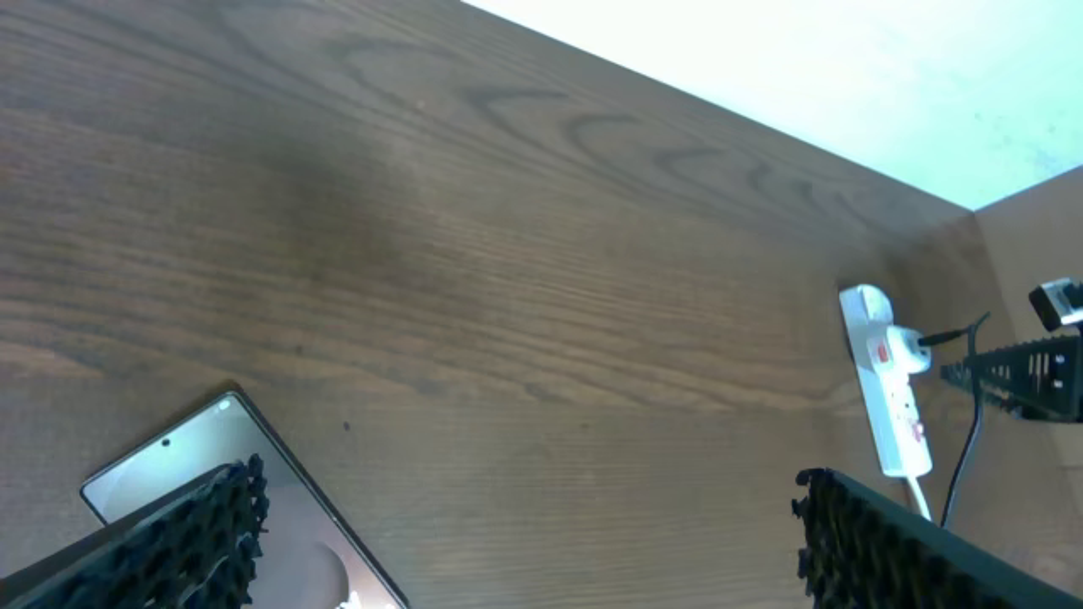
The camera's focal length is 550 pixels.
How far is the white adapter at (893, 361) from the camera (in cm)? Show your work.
Actual span ≈ 19.9 cm
Edges: (875, 288), (921, 474)
Span in pixels = √((921 − 875)² + (474 − 288)²) = 192 px
Depth = focal length × actual span ÷ span in pixels = 550 × 19.9 ÷ 192 = 57.0 cm
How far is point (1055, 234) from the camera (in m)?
0.81
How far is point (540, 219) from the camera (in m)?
0.45
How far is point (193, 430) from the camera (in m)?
0.28
